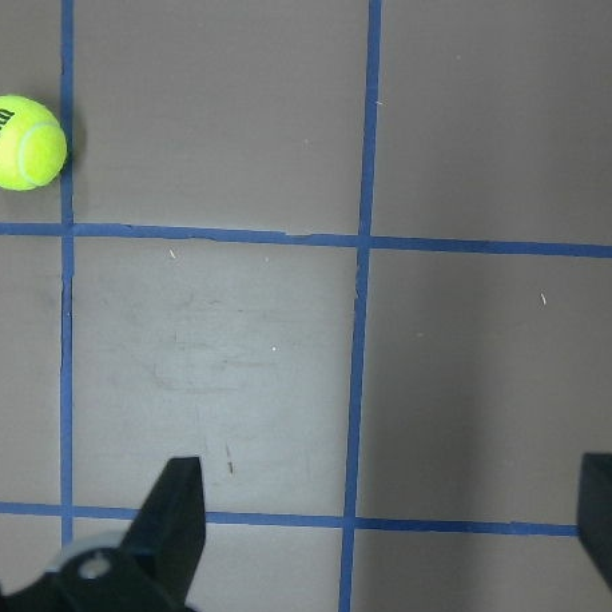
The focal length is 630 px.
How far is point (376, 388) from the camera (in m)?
0.518
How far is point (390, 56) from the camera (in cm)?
48.9
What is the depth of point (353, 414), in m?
0.520
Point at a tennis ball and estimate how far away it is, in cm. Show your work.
Position in the image: (18, 142)
Edge pixels: (16, 95), (16, 190)
Span in pixels = 190 - 95 = 95 px
True span: about 6.8 cm
Distance from the camera = focal length * true span / span in pixels = 630 * 6.8 / 95 = 45.1 cm
